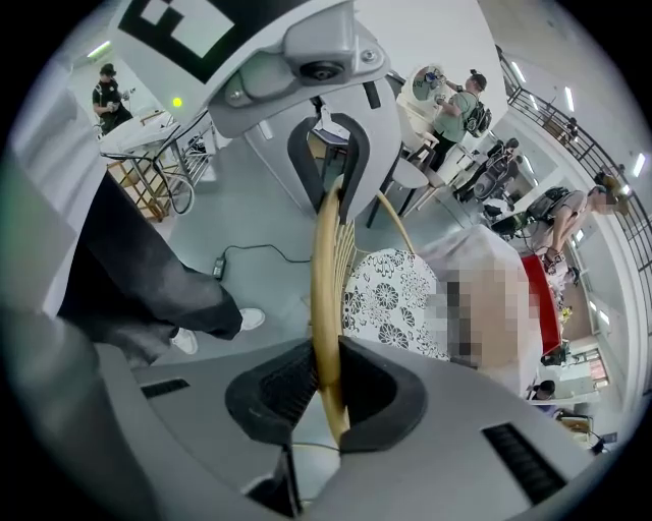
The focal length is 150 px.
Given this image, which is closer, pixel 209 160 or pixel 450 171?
pixel 209 160

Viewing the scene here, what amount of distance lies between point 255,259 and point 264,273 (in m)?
0.10

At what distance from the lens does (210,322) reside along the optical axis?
1.392ft

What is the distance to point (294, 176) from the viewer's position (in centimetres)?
10.8

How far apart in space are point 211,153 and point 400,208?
207.4cm

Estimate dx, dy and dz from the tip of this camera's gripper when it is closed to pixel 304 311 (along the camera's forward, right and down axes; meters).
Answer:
(0.679, -0.122, 0.218)

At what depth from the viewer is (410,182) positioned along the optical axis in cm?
88.3

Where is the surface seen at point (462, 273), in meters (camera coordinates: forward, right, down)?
(0.504, 0.539, 0.049)

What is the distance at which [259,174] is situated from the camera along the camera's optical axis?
113.8 centimetres

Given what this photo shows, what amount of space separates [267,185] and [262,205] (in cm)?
21.9

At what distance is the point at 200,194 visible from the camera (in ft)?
3.04

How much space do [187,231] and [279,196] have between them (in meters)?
0.69

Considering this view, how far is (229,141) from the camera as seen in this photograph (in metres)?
1.24

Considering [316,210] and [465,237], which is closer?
[316,210]

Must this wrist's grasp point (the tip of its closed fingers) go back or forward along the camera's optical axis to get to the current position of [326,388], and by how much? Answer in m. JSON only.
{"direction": "back", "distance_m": 0.020}

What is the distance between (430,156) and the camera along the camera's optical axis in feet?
3.03

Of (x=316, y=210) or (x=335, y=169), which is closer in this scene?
(x=316, y=210)

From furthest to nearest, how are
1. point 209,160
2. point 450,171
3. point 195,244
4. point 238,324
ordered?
point 450,171 > point 209,160 > point 195,244 > point 238,324

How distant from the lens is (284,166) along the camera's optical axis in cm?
10.1

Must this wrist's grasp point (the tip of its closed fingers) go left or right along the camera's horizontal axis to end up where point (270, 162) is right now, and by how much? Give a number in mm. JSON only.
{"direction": "left", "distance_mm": 35}

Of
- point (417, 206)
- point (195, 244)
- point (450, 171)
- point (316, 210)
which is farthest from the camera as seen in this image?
point (450, 171)

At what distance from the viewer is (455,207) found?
2118 mm

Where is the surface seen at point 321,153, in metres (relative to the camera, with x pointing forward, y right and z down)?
(1.287, -0.067, -1.031)

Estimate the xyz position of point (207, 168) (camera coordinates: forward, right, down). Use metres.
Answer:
(1.057, -1.104, -0.846)

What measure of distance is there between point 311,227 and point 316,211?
3.046 feet

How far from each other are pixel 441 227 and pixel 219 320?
7.342ft

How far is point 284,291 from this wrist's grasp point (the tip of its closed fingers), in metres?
0.74
